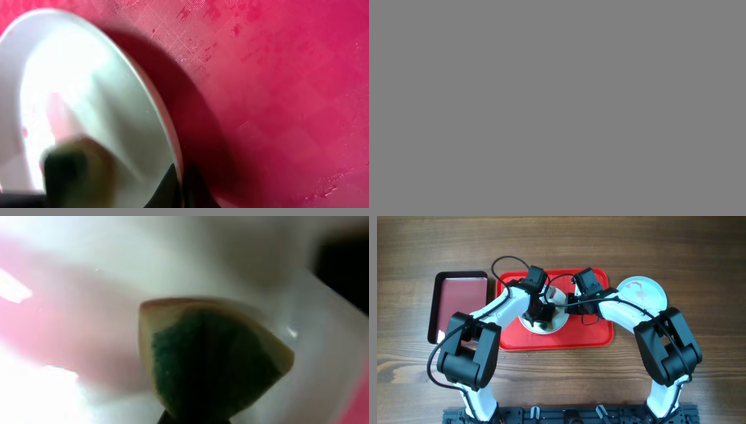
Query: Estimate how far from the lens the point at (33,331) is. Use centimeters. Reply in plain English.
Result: I'd say 7.6 cm.
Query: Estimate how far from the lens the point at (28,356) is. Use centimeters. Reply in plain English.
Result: I'd say 7.8 cm.
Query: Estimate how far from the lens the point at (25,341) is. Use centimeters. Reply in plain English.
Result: I'd say 7.6 cm.
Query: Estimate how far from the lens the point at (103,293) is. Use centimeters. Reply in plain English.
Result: I'd say 7.5 cm.
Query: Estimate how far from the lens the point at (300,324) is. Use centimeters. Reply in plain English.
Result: I'd say 9.5 cm.
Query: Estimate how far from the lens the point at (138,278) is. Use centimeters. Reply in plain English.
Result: I'd say 7.5 cm.
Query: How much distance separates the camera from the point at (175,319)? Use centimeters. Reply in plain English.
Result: Depth: 7.8 cm.
